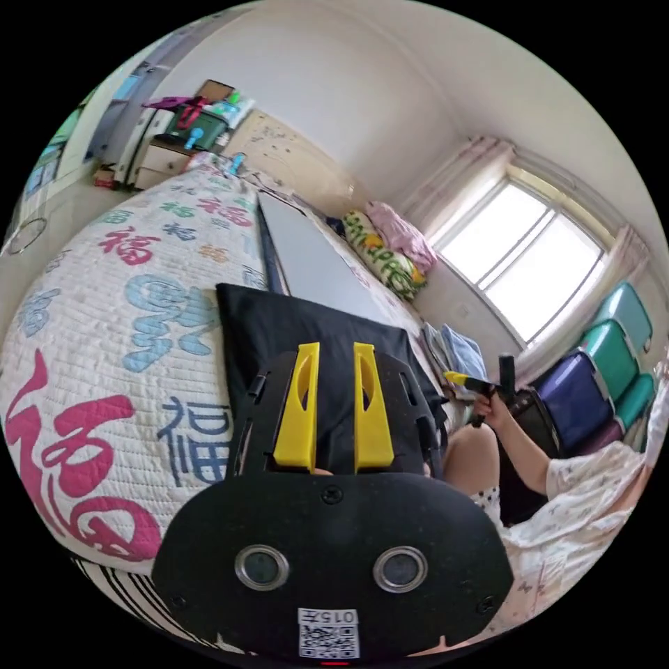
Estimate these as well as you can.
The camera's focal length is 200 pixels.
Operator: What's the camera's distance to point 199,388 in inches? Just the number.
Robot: 7
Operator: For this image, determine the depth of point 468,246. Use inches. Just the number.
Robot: 64
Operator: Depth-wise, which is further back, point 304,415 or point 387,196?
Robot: point 387,196
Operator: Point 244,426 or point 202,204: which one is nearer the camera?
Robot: point 244,426
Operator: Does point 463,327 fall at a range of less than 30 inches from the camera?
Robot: no
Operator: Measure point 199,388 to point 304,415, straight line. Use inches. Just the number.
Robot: 6
